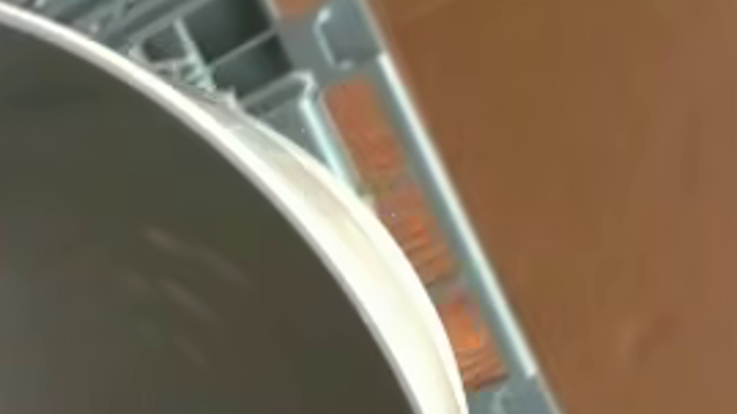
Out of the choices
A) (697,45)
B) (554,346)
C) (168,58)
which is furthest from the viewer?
(554,346)

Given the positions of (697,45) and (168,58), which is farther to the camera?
(697,45)

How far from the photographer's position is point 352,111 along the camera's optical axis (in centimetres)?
40.4

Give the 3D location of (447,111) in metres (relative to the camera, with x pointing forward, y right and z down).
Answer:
(0.629, 0.058, -0.068)

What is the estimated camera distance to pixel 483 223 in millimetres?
632

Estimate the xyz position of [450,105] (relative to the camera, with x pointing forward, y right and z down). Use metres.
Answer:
(0.626, 0.060, -0.072)

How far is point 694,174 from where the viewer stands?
55.4cm

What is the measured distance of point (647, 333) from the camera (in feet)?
1.93

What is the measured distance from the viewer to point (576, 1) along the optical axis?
571 mm

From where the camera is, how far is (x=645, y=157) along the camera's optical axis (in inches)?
22.35

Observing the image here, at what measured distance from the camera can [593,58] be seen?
22.53 inches

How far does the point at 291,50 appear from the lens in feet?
1.33

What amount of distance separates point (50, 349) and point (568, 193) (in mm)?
493

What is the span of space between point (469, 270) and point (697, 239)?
0.23 metres

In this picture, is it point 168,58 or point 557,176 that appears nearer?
point 168,58

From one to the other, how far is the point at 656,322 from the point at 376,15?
291 millimetres

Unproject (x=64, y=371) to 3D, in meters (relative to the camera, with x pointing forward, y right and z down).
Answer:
(0.142, -0.046, 0.025)

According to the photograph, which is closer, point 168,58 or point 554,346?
point 168,58

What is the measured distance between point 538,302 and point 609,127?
0.14 m

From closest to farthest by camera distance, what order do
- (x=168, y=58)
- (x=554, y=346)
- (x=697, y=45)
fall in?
1. (x=168, y=58)
2. (x=697, y=45)
3. (x=554, y=346)

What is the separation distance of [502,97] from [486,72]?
2.1cm

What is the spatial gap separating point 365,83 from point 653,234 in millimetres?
270

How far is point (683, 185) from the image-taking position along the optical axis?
55.9 cm
